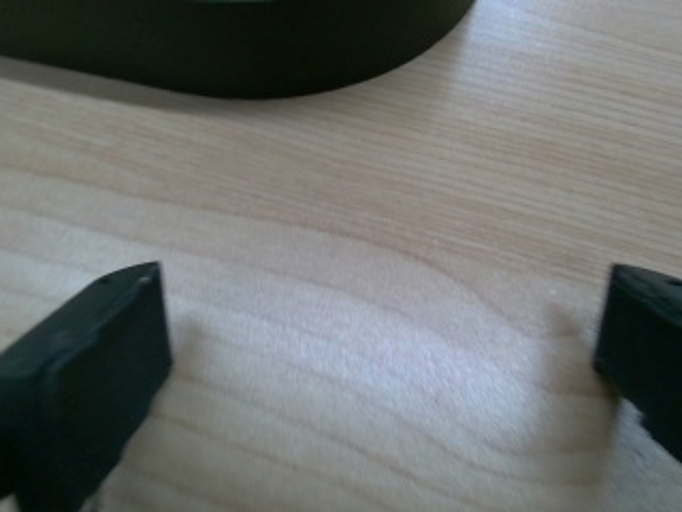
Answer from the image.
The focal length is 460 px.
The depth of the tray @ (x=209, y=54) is 12 cm.
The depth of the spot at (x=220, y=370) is 10 cm.
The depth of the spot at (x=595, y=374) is 10 cm.
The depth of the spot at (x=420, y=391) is 10 cm.
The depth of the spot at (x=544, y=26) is 14 cm.
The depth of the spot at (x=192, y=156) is 12 cm.
